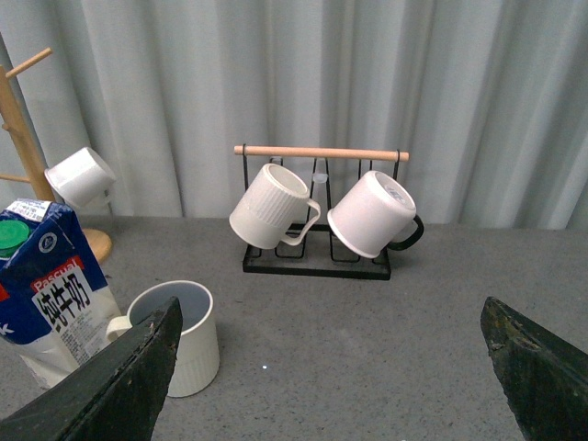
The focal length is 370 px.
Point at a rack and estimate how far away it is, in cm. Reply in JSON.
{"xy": [322, 256], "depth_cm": 60.0}
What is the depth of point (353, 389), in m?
0.393
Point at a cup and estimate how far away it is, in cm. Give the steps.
Position in the image: (277, 197)
Endpoints: (254, 246), (300, 178)
Size in pixels = √((300 - 254)² + (246 - 178)²) = 82 px
True size ≈ 11.5 cm
Depth = focal length × true size / size in pixels = 370 × 11.5 / 82 = 51.9 cm
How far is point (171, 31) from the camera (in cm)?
55.7
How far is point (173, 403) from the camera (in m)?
0.375
